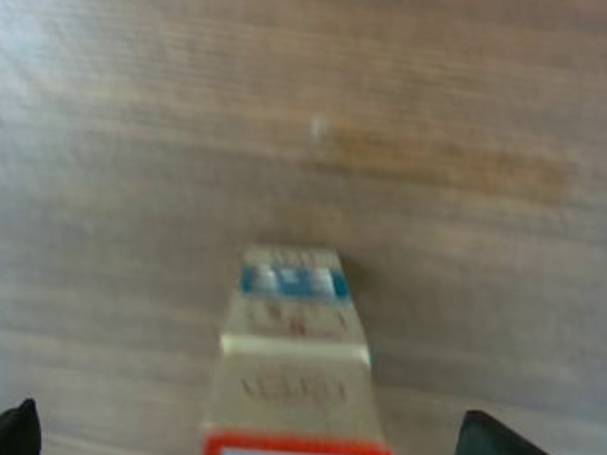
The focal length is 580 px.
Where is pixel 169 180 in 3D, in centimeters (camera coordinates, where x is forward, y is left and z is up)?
(20.1, 4.7, 1.7)

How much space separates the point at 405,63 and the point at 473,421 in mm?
133

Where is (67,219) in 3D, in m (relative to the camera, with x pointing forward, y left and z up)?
(0.203, 0.086, 0.003)

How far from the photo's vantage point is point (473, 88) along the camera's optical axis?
0.646ft

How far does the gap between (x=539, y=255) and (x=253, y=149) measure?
4.16 inches

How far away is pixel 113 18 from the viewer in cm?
19.0

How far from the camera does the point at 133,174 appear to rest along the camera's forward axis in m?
0.200

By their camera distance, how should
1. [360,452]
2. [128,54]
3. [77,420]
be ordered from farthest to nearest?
[77,420], [128,54], [360,452]

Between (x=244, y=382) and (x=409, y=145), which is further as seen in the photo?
(x=409, y=145)

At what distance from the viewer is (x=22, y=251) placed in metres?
0.205

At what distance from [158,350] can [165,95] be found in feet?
0.306

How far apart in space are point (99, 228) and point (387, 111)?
10.9 cm

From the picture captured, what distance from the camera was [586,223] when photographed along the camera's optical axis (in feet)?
0.680

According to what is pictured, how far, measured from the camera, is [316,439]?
90mm

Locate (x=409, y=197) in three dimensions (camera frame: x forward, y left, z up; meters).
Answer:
(0.204, -0.036, 0.010)

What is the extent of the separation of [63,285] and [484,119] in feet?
0.524

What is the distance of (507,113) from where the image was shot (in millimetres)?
199

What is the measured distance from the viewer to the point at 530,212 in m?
0.206

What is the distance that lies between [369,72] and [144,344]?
12.7 centimetres

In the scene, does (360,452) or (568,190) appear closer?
(360,452)

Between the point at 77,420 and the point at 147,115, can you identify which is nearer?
the point at 147,115

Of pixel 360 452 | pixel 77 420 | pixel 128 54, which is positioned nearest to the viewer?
pixel 360 452

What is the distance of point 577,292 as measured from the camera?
8.36 inches
